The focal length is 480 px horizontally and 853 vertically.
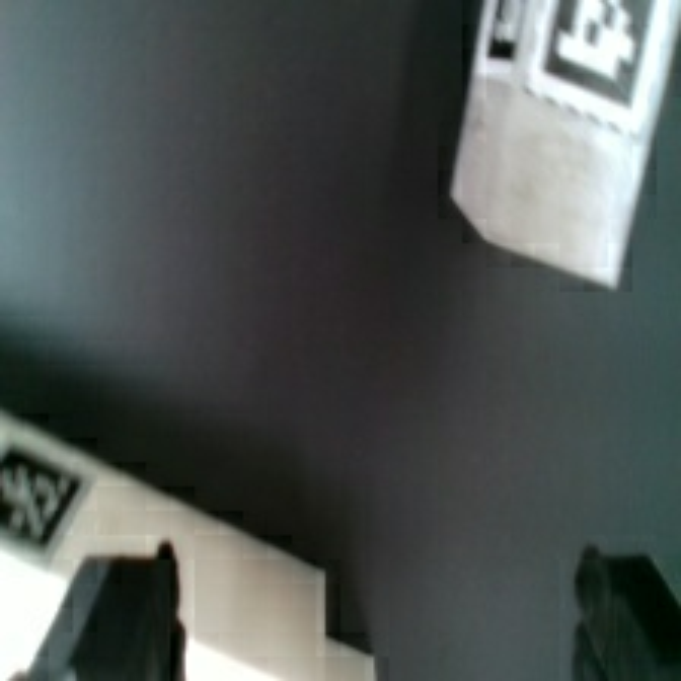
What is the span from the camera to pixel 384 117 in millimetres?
126

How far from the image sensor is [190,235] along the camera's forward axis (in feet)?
0.425

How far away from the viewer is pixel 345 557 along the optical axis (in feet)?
0.491

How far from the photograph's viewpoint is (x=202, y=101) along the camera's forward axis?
12.3 centimetres

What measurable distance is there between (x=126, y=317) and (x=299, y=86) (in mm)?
60

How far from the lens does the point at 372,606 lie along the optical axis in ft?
0.504

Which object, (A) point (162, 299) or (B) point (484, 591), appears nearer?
(A) point (162, 299)

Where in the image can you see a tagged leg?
[557,138]

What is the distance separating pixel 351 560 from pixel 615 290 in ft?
0.294

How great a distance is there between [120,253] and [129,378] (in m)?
0.020

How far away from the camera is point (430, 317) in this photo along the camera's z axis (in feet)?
0.447

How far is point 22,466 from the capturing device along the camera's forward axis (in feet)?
0.428

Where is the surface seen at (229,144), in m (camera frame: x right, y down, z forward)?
(-0.030, -0.028, 0.126)

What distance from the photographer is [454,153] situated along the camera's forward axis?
0.128 m

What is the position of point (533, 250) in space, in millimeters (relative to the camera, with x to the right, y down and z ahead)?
(40, -10, 102)

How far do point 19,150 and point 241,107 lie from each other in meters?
0.057

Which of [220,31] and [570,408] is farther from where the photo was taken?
[570,408]

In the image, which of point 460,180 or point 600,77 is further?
point 460,180
